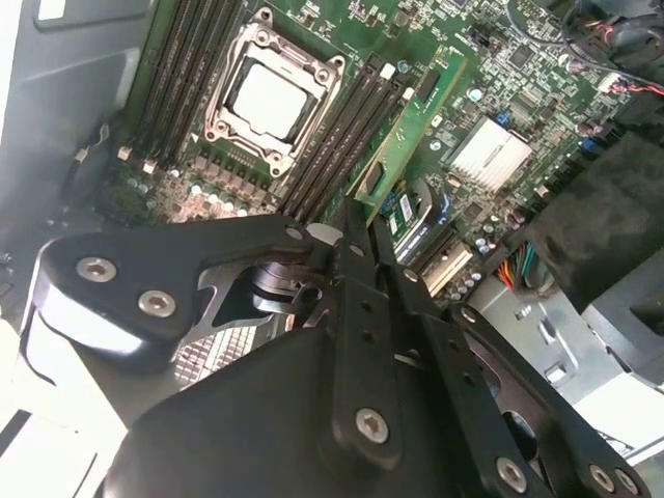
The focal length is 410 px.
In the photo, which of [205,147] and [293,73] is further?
[205,147]

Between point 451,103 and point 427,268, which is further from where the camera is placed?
point 427,268

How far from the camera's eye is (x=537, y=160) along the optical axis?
0.313 meters

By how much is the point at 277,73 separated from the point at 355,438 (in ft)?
0.877

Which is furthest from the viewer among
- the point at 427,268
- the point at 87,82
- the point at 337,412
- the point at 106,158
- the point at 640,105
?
the point at 427,268

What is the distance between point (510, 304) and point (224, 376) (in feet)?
1.017

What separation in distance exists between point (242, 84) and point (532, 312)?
0.885ft

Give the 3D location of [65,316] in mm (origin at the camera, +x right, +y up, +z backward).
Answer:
(-45, -12, -70)

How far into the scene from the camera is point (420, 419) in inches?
3.15

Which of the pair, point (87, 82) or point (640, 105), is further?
point (640, 105)

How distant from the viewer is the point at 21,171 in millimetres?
219

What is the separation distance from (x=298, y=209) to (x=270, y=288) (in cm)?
22.9

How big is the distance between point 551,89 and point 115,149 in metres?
0.327

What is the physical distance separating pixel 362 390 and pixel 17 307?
0.245 meters

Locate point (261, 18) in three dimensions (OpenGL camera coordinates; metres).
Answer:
(-0.045, 0.149, -0.267)

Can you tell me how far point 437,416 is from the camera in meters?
0.081

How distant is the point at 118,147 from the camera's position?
31.6 cm

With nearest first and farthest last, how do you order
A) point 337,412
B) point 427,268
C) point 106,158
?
point 337,412 → point 106,158 → point 427,268

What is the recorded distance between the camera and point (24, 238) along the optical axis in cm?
25.5

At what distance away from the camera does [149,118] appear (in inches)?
12.08

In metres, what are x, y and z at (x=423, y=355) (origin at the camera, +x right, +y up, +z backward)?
(0.022, -0.026, -0.096)

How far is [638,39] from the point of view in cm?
26.1

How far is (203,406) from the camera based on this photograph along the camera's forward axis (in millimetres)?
64
